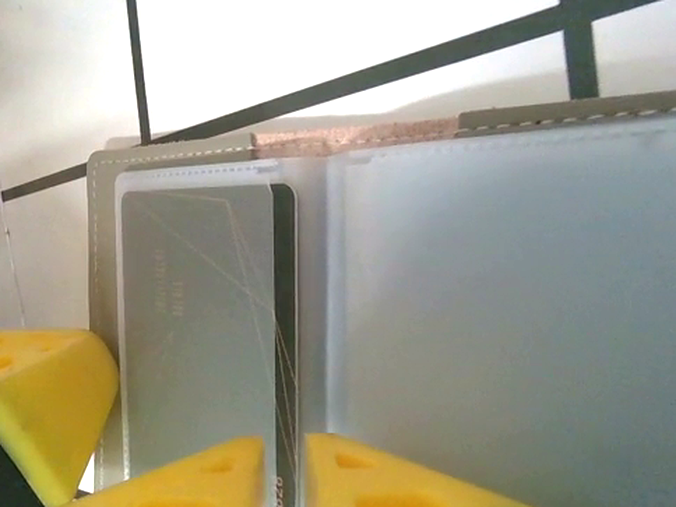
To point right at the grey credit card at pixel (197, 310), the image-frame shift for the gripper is up.
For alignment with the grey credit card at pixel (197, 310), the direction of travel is left.
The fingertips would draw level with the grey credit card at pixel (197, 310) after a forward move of 3.1 cm.
